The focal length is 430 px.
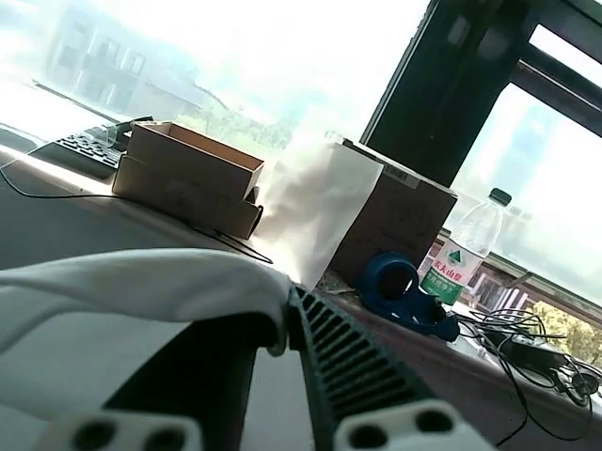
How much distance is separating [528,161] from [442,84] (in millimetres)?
299

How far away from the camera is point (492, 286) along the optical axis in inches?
42.88

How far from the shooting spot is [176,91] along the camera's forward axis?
0.98 metres

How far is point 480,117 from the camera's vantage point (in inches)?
37.71

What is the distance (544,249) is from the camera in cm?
108.9

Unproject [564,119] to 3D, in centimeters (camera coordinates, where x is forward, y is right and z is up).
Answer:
(101.9, 63.5, 23.8)

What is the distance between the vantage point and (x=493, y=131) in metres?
1.01

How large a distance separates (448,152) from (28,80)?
967mm

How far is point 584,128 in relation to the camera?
1.02 meters

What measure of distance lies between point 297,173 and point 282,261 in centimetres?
17.9

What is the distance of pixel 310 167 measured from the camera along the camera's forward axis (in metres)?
0.75

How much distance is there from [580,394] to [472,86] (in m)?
0.64

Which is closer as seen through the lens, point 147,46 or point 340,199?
point 340,199

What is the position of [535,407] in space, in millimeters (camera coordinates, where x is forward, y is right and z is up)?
(715, 398, -313)

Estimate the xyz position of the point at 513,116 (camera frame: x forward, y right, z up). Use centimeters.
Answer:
(101.0, 50.8, 24.5)

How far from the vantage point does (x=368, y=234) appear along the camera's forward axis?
751 mm

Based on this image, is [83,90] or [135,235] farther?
[83,90]

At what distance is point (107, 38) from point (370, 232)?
73.1 cm

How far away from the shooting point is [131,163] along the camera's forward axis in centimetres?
62.9

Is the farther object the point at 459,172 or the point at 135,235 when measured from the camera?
the point at 459,172

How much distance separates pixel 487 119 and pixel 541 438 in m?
0.67
